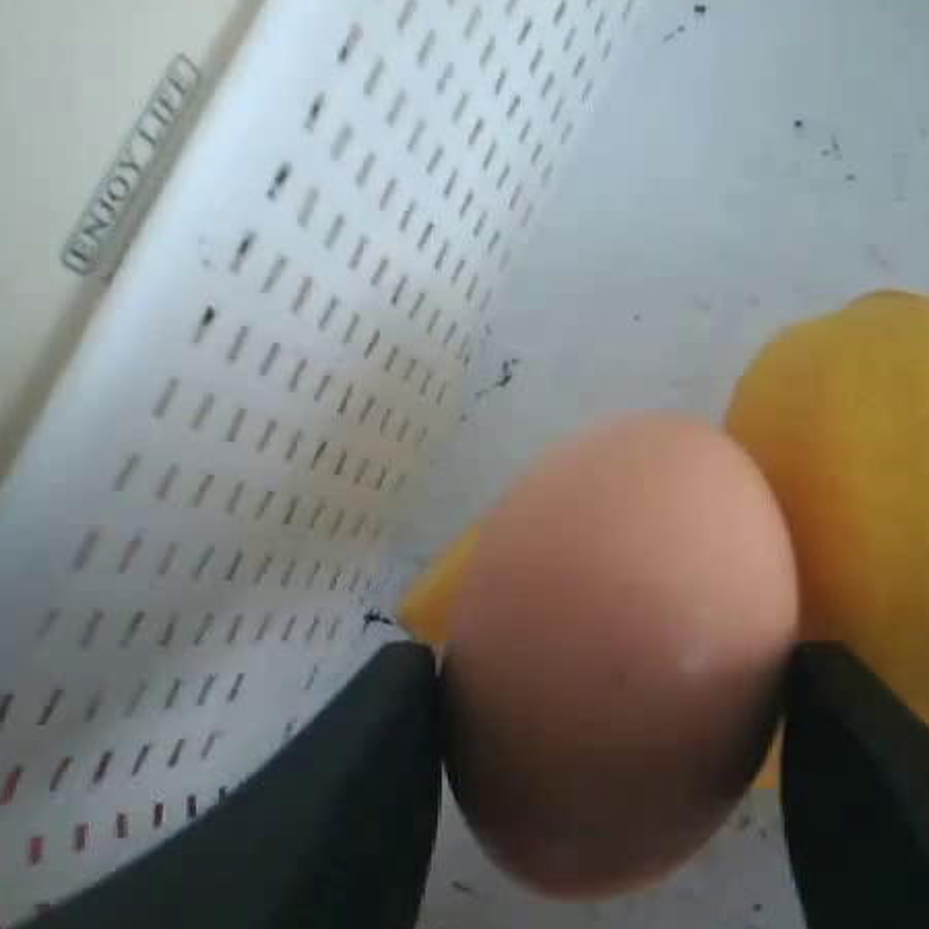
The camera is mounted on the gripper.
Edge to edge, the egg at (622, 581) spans 0.04 metres.
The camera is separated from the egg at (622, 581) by 0.10 metres.
